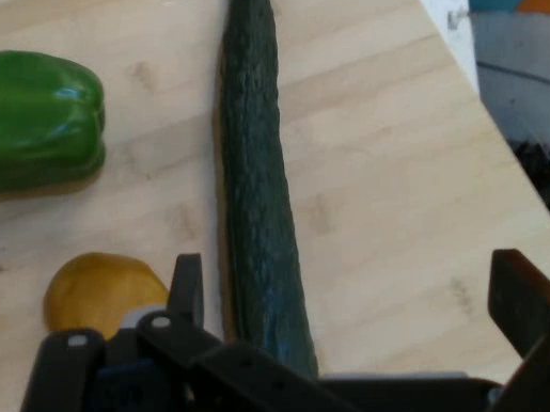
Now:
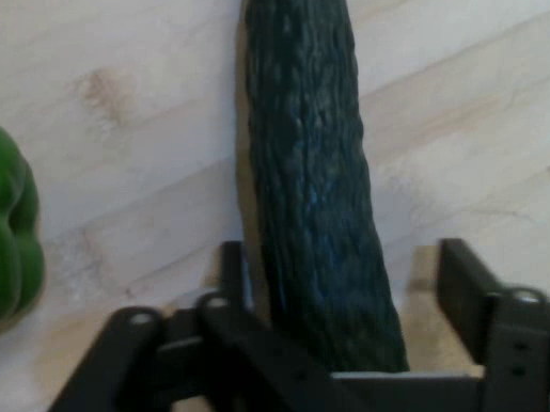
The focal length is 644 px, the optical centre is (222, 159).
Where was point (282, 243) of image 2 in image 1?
[231, 142]
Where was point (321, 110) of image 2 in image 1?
[256, 79]
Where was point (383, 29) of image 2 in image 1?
[299, 52]
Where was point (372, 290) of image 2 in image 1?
[273, 165]
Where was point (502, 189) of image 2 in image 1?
[356, 138]
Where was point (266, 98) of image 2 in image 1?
[229, 74]
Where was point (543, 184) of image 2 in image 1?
[378, 137]
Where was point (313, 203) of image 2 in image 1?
[247, 123]
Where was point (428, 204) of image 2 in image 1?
[315, 143]
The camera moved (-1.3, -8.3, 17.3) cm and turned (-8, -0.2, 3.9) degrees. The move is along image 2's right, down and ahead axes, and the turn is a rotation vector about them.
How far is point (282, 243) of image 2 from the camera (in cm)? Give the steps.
In image 1: (231, 142)
Lens distortion: small
Corrected for the turn = (231, 142) rotated by (8, 0.2, -3.9) degrees = (229, 50)
Shift in y = 50 - 243 = -193 px
Pixels from centre = 50 - 159 = -109 px
Depth = (focal length · move down - pixels from centre · move ahead) / shift = (644 · (-8.3) - (-109) · 17.3) / (-193) = (-5345.2 - (-1885.7)) / (-193) = -3459.5 / (-193) = 17.9 cm
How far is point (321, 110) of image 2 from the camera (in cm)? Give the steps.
In image 1: (256, 79)
Lens distortion: small
Corrected for the turn = (256, 79) rotated by (8, 0.2, -3.9) degrees = (250, -17)
Shift in y = -17 - 110 = -127 px
Pixels from centre = -17 - 159 = -176 px
Depth = (focal length · move down - pixels from centre · move ahead) / shift = (644 · (-8.3) - (-176) · 17.3) / (-127) = (-5345.2 - (-3044.8)) / (-127) = -2300.4 / (-127) = 18.1 cm
